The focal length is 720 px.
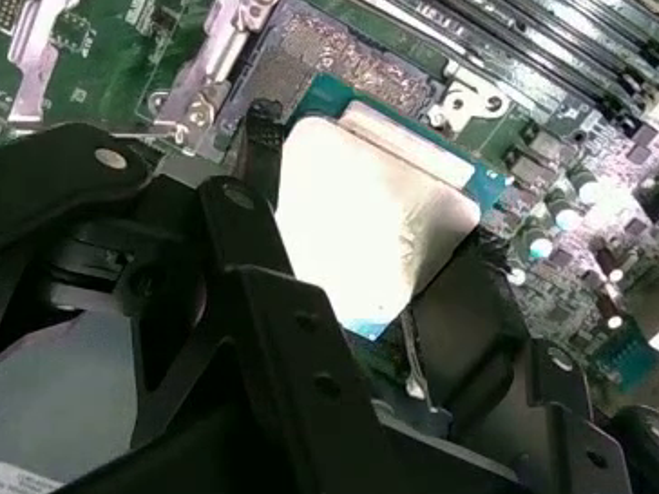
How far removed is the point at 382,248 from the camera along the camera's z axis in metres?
0.152

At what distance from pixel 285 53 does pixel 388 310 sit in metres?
0.099

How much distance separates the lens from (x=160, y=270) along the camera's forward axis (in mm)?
105

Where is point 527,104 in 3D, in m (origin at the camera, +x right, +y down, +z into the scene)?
(0.065, -0.047, 0.237)

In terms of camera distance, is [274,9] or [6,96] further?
[6,96]

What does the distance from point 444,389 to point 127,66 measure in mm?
155

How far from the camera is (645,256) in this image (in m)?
0.267

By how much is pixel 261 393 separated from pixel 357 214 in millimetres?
75

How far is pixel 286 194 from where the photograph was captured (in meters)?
0.143

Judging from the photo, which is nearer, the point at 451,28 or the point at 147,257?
the point at 147,257

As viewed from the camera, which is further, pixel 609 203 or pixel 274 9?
pixel 609 203

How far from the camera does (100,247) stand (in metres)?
0.099

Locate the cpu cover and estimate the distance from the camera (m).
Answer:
(124, 6), 0.221 m

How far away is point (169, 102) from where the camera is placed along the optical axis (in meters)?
0.237

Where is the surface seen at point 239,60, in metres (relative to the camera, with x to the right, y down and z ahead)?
(-0.028, -0.058, 0.224)

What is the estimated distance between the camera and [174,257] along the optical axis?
0.104m

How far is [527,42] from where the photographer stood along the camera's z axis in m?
0.224

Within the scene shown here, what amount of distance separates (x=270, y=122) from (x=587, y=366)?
209 millimetres
